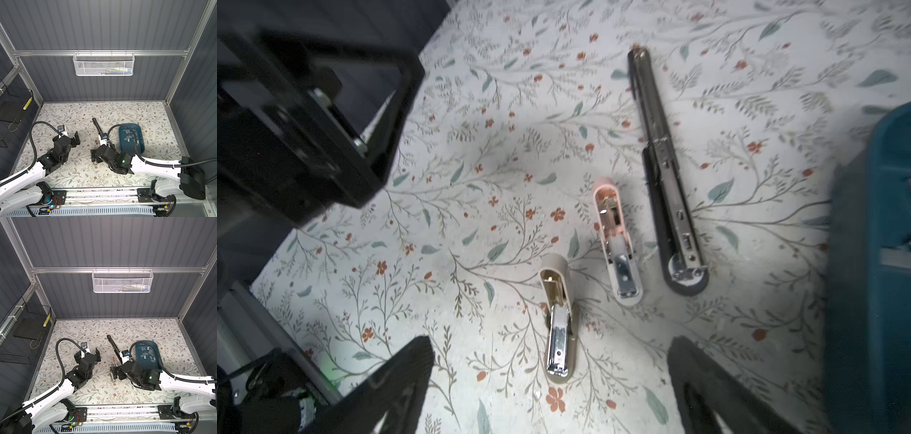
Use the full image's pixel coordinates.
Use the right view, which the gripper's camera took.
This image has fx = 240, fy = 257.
From the image, estimate how long the pink stapler near (617, 241) really is. 4.4 inches.
Not the length, the width: how wide is the pink stapler near (617, 241)? 1.1 inches.
